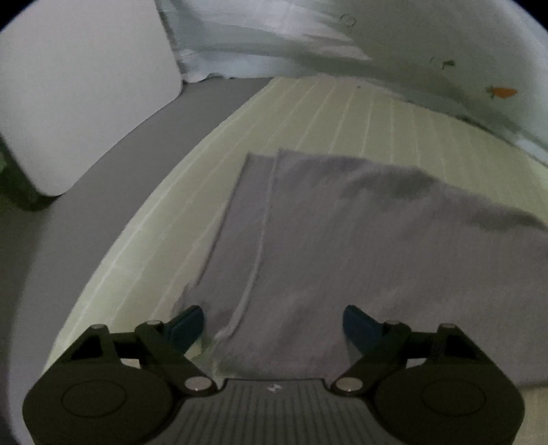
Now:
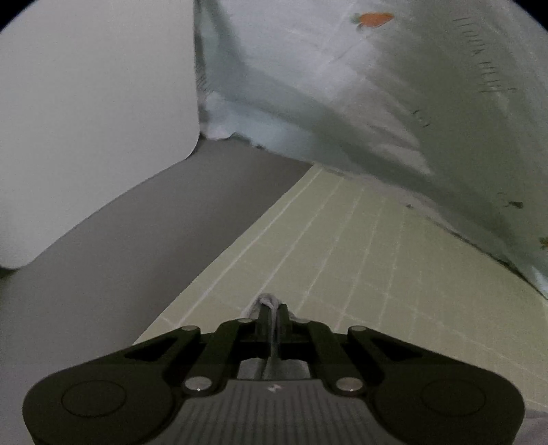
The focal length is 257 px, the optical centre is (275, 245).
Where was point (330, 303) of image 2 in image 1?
[292, 140]
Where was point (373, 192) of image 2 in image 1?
[326, 83]
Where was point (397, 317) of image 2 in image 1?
[349, 143]
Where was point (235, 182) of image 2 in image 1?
[215, 100]
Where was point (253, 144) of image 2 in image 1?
[226, 77]
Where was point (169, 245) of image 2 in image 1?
[174, 140]
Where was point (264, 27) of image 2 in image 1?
out of view
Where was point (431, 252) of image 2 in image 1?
[380, 111]
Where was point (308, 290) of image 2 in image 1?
[275, 137]
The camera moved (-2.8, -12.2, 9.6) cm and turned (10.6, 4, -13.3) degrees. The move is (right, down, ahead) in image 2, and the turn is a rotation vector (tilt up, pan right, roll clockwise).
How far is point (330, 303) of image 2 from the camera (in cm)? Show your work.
Same point in image 1: (292, 140)
Lens distortion: too large to triangulate
Estimated depth ≈ 22.9 cm
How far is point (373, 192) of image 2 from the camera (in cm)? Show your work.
Same point in image 1: (326, 83)
Lens distortion: too large to triangulate
Estimated depth ≈ 38.6 cm
